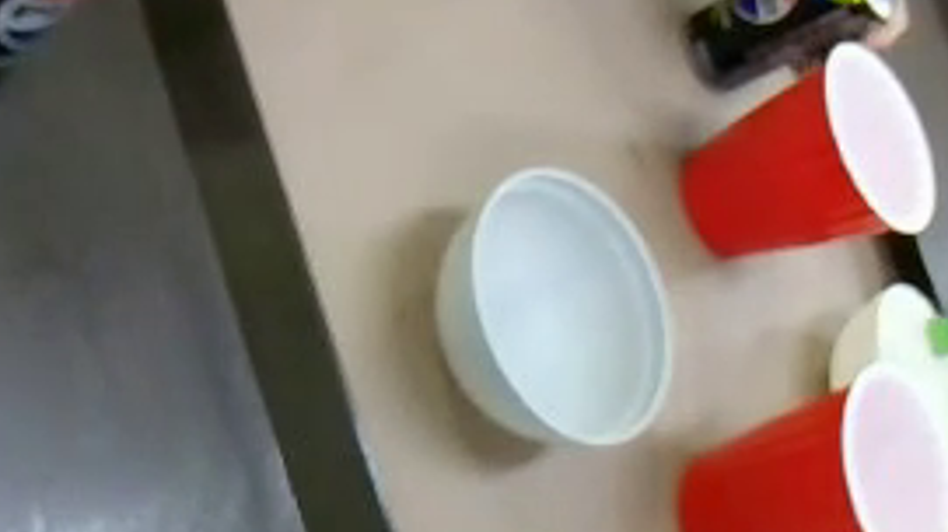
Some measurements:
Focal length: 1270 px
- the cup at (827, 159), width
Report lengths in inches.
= 3
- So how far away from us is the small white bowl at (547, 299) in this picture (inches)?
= 22
